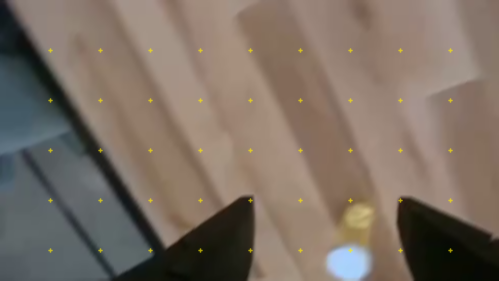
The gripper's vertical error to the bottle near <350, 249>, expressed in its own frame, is 8.8 centimetres down.
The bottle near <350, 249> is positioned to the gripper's right.
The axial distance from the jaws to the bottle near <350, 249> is 9.6 centimetres.
